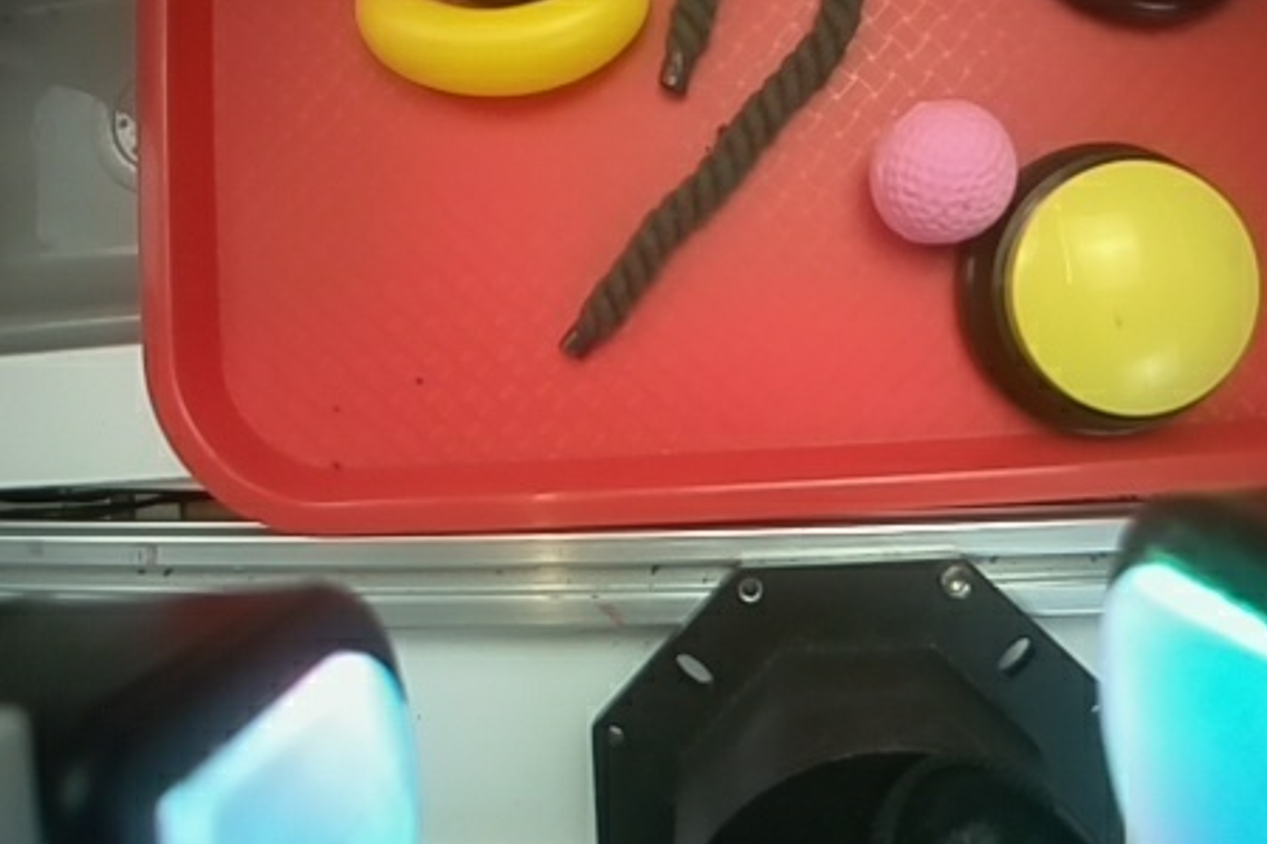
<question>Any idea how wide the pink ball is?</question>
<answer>1.7 inches</answer>
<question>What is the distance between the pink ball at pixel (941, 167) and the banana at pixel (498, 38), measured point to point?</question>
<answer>5.1 inches</answer>
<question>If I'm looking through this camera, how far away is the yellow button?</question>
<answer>10.0 inches</answer>
